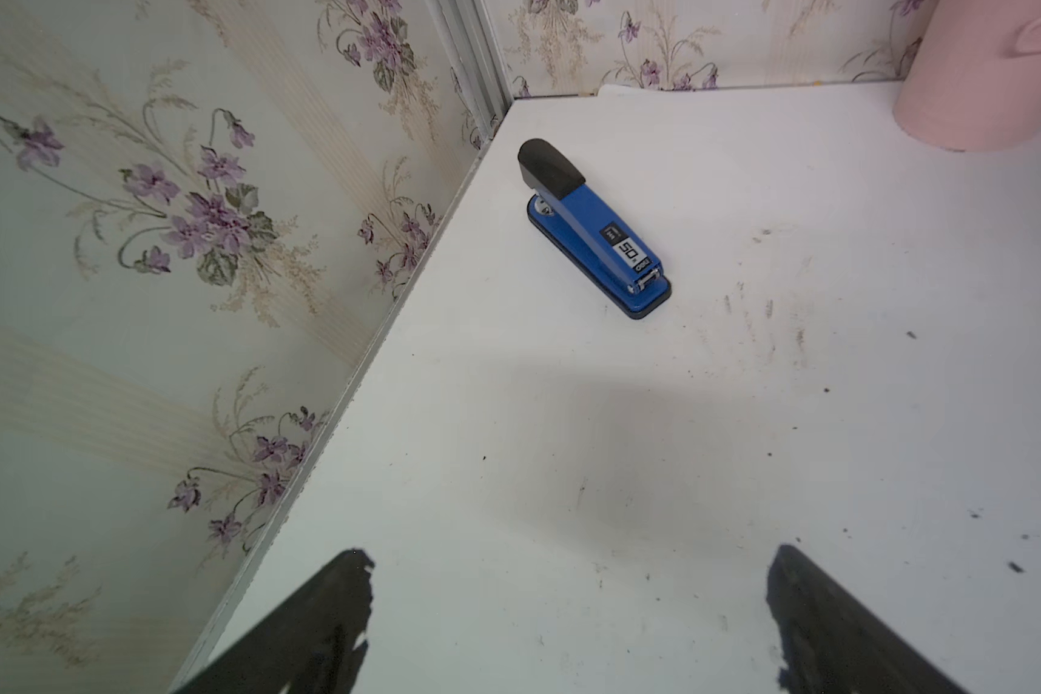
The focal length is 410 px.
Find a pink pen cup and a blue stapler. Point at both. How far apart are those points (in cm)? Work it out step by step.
Pink pen cup: pixel (1015, 33), depth ~ 23.6 cm
Blue stapler: pixel (586, 230), depth ~ 27.2 cm
Difference across the image ~ 26.6 cm
Depth difference = 27.2 - 23.6 = 3.6 cm
Distance = sqrt(difference across the image**2 + depth difference**2) = sqrt(26.6**2 + 3.6**2) = 26.8 cm
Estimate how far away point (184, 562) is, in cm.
27.4
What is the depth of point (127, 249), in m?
0.232
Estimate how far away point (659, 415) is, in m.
0.244
